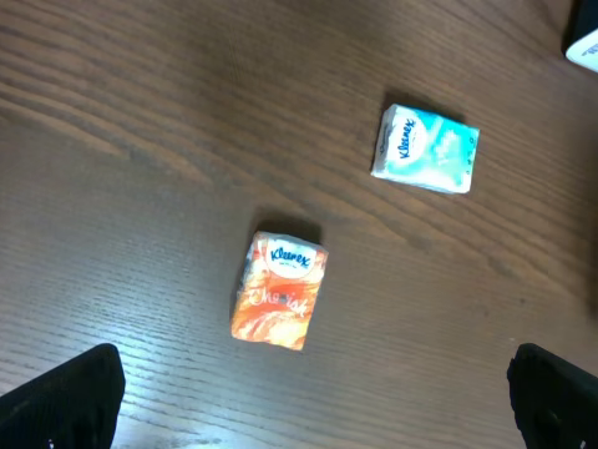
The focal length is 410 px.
Input: Are the camera and the surface at 396,171 separated by more than 6 inches? (Y/N)
Output: Y
Input: From where this photo was taken, how far away is the surface at 380,373 in inches? Number only.
Output: 13.2
Input: Find the distance between the surface at 49,217 and the camera. Use inches. Number only.
Output: 10.7
Input: camera to the surface at 232,139 distance pls
Use inches. Number only.
Output: 11.6
Input: The surface at 343,226 is how far from the camera in inches? Number only.
Output: 12.6
Input: Tell me how far into the scene the surface at 18,40 sits, measured from the camera. Use inches. Number only.
Output: 10.3
Input: Is the surface at 415,161 nearer than 30 inches to the camera or not? (Y/N)
Output: Y
